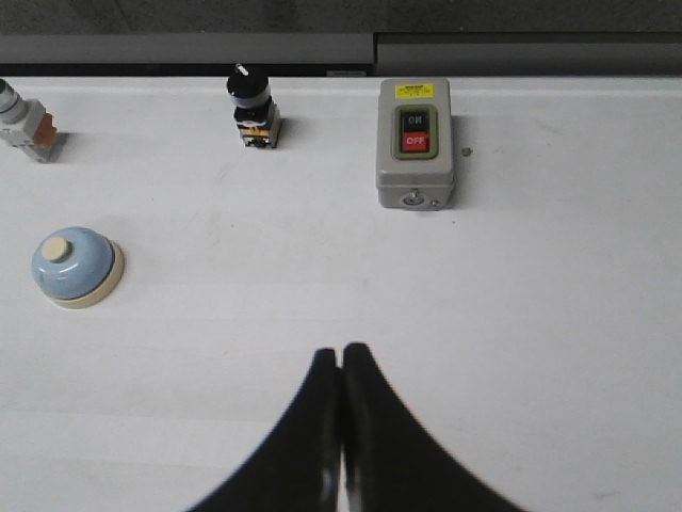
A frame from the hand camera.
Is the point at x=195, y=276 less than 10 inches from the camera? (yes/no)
no
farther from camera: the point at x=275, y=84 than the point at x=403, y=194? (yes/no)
yes
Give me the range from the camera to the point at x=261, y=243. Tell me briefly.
Close to 16.8 inches.
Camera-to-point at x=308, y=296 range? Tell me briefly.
15.8 inches, roughly.
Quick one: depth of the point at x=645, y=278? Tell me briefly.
Approximately 15.2 inches.
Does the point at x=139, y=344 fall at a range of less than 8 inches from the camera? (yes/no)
no
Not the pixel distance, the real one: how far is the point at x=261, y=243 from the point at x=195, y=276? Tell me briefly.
~2.3 inches
